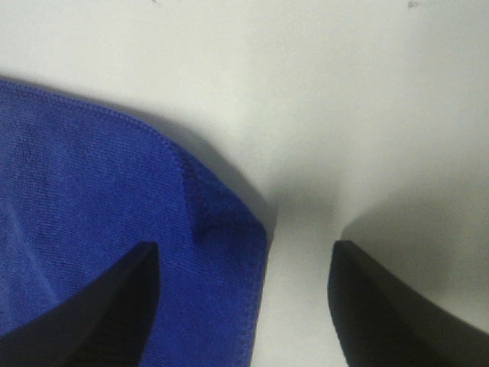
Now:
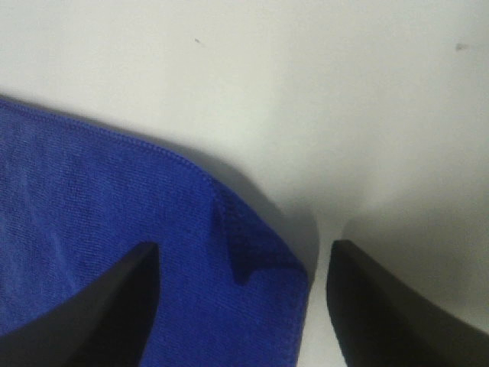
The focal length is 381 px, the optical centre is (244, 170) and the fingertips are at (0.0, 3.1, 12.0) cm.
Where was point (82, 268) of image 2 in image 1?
[41, 241]
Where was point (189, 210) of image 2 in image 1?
[150, 176]
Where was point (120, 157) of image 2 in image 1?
[76, 125]
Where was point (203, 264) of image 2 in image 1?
[165, 229]
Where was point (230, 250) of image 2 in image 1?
[191, 212]
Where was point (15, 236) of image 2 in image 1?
out of view
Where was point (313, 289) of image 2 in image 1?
[272, 247]
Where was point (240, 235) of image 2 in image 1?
[199, 195]
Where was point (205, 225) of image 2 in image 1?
[166, 190]
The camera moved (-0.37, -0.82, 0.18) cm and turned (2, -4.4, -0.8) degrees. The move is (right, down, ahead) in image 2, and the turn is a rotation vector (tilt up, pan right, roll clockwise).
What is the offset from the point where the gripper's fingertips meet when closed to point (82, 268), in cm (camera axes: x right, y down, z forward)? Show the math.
Same point in image 1: (41, 241)
Lens distortion: small
Without the rotation = (41, 241) rotated by (-2, 4.4, 0.8) degrees = (75, 249)
Parallax in y = 249 - 268 = -19 px
Pixels from centre = 249 - 170 = 79 px
Depth = (focal length × move down - pixels from centre × move ahead) / parallax = (381 × (-0.82) - 79 × 0.18) / (-19) = (-312.42 - 14.22) / (-19) = -326.64 / (-19) = 17.2 cm
Right of the camera = (x - centre x) × depth / focal length = (82 - 244) × 17.2 / 381 = -7.3 cm
Down from the camera = (y - centre y) × depth / focal length = (268 - 170) × 17.2 / 381 = 4.4 cm
From the fingertips = (right, down, depth) - fingertips = (-7.3, 4.4, 17.2) - (0.0, 3.1, 12.0) = (-7.3, 1.3, 5.2) cm
Between the fingers? no
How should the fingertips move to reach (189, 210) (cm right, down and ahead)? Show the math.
Same point in image 1: (150, 176)
Lens distortion: small
Without the rotation = (150, 176) rotated by (-2, 4.4, 0.8) degrees = (180, 188)
Parallax in y = 188 - 210 = -22 px
Pixels from centre = 188 - 170 = 18 px
Depth = (focal length × move down - pixels from centre × move ahead) / parallax = (381 × (-0.82) - 18 × 0.18) / (-22) = (-312.42 - 3.24) / (-22) = -315.66 / (-22) = 14.3 cm
Right of the camera = (x - centre x) × depth / focal length = (189 - 244) × 14.3 / 381 = -2.1 cm
Down from the camera = (y - centre y) × depth / focal length = (210 - 170) × 14.3 / 381 = 1.5 cm
From the fingertips = (right, down, depth) - fingertips = (-2.1, 1.5, 14.3) - (0.0, 3.1, 12.0) = (-2.1, -1.6, 2.3) cm
Between the fingers? no
